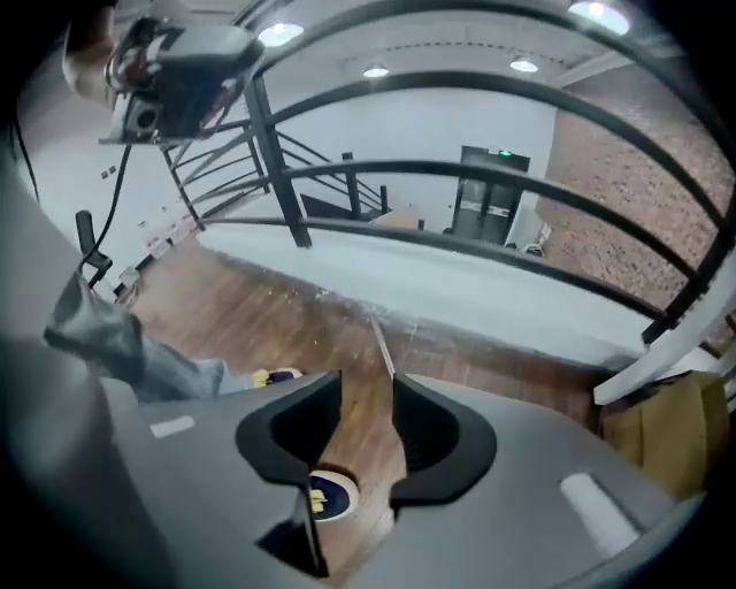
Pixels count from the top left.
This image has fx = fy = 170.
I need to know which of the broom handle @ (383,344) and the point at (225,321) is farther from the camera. the point at (225,321)
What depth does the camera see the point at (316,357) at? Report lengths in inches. 17.6 inches
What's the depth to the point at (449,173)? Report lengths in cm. 28.3 centimeters
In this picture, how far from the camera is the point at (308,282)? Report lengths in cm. 66.7 centimeters
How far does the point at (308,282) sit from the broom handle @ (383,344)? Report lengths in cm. 39.0 centimeters
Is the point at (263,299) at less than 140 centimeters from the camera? yes
